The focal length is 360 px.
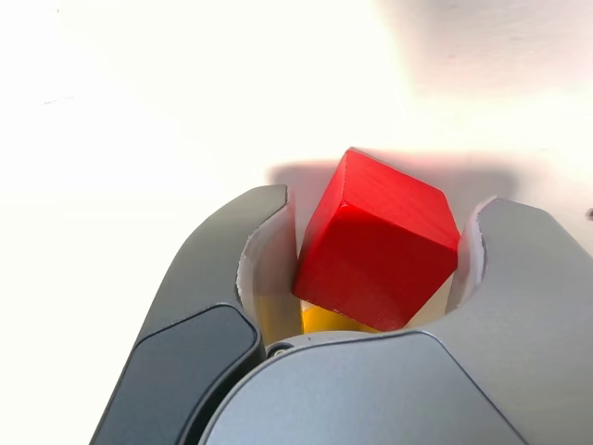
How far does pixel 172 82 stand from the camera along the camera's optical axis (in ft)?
0.40

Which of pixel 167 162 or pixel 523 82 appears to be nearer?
pixel 523 82

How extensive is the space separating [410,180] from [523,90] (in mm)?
42

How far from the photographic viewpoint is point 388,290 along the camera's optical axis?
111 millimetres

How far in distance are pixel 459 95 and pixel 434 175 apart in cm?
2.8

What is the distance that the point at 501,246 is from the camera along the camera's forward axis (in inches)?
3.05

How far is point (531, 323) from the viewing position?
60 mm

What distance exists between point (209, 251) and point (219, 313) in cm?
2.0

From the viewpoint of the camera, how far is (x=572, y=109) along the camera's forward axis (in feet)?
0.37

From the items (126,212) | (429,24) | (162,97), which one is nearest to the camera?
(429,24)

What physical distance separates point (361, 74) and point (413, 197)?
0.138 feet

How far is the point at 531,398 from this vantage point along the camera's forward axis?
50mm

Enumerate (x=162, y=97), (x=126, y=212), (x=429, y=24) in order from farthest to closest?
1. (x=126, y=212)
2. (x=162, y=97)
3. (x=429, y=24)

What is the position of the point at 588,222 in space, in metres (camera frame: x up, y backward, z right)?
(0.000, -0.132, 0.108)

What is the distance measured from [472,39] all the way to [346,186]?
57mm

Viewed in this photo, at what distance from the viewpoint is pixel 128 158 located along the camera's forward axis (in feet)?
0.47

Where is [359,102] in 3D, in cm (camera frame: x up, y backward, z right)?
(4.0, -12.0, 2.2)

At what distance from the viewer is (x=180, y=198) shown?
0.504ft

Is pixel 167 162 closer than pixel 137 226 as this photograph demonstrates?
Yes

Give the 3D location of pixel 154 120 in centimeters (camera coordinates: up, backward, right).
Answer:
(3.7, -13.2, -5.1)

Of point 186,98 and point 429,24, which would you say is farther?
point 186,98

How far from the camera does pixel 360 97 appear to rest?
0.390 feet

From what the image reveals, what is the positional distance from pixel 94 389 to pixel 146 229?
17.5cm
